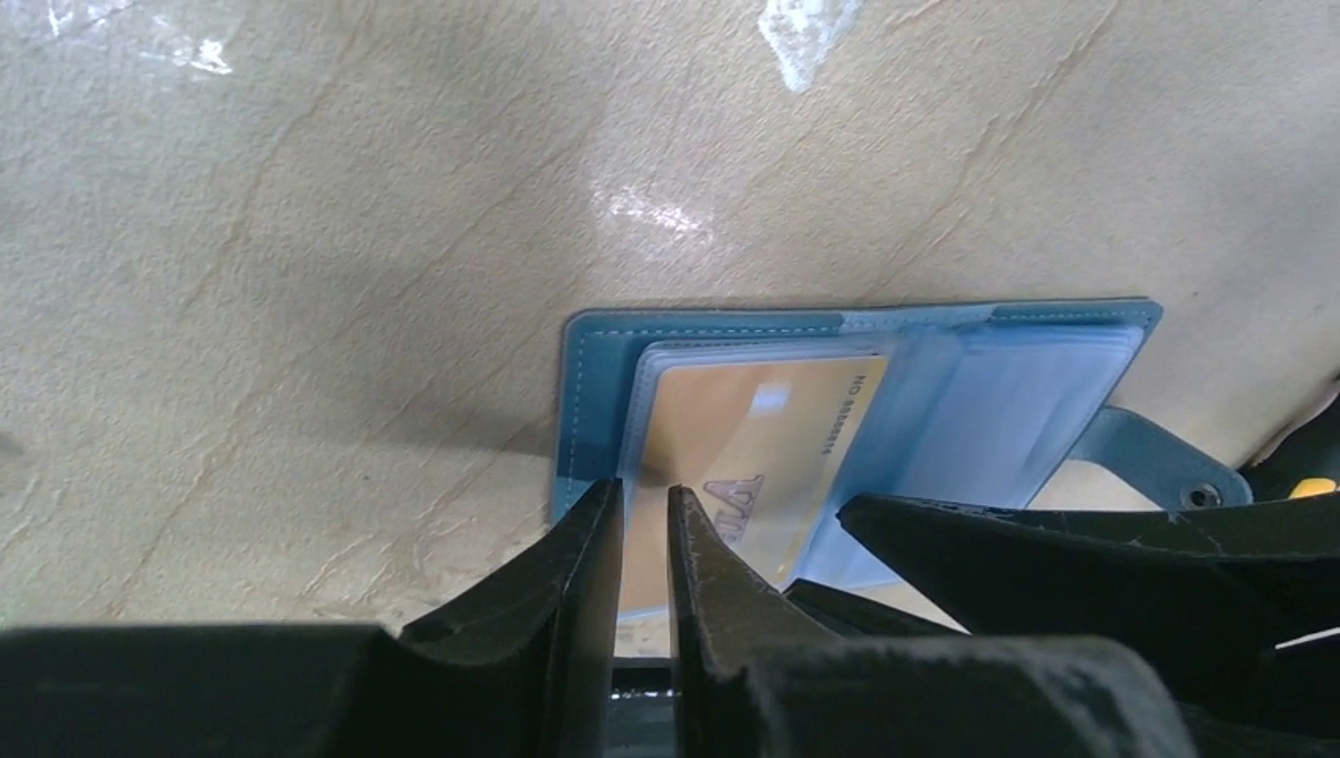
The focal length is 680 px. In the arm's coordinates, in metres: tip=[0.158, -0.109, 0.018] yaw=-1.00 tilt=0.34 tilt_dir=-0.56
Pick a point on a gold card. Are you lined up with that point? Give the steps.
Gold card: pixel (756, 422)
Where the gripper would land: (635, 473)
Error right in the image ≈ 0.028 m
Error up in the image ≈ 0.010 m
Image right, in the arm's axes = (cos(yaw), sin(yaw)) = (cos(-1.00), sin(-1.00)) = (0.540, -0.841)
Image up, in the arm's axes = (-sin(yaw), cos(yaw)) = (0.841, 0.540)
Move = error right · image right + error up · image up = 0.028 · (0.540, -0.841) + 0.010 · (0.841, 0.540) = (0.024, -0.018) m
Target = tip + move = (0.158, -0.109) + (0.024, -0.018) = (0.182, -0.127) m
Distance to move = √(0.024² + (-0.018)²) = 0.030 m
Lined up (within 0.02 m)? 0.030 ≥ 0.02, so no
